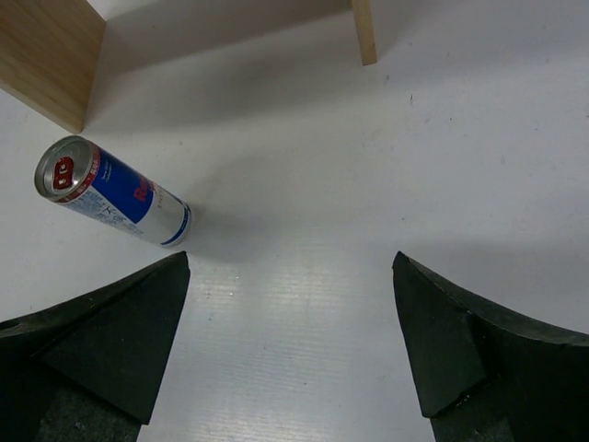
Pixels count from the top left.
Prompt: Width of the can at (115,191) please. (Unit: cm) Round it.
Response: 5 centimeters.

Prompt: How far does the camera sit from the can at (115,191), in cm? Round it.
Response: 28 centimeters.

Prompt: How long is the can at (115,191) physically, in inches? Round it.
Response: 5 inches.

